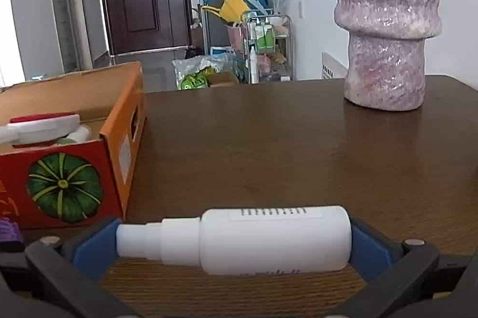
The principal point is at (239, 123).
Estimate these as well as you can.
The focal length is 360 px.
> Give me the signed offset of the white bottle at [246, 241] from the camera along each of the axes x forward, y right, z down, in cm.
[12.2, 0.5, 3.7]
